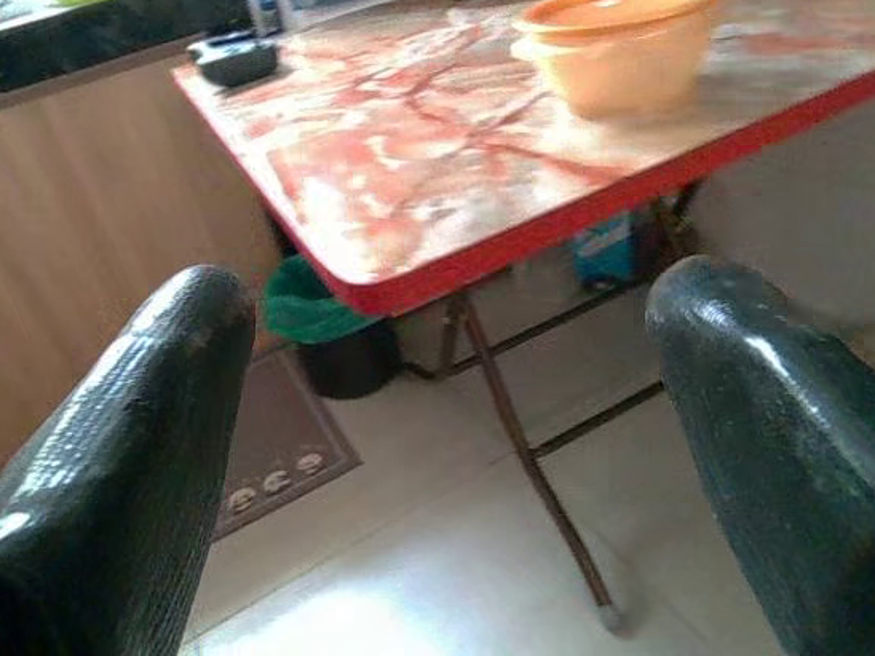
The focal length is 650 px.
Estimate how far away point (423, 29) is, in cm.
78.6
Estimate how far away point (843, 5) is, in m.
0.492
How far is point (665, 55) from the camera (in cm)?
36.0
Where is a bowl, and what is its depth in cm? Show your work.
Location: (620, 37)
Edges: (516, 57), (709, 39)
Span in the image = sqrt((709 - 516)^2 + (57 - 39)^2) = 194 px
Physical span ≈ 11.1 cm
Distance from the camera = focal length * physical span / span in the image = 650 * 11.1 / 194 = 37.2 cm
